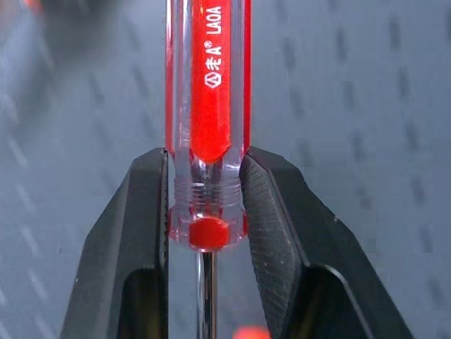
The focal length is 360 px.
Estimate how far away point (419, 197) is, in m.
0.156
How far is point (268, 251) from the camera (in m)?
0.072
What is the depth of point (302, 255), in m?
0.060
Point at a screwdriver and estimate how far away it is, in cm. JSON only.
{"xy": [208, 12], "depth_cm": 8.9}
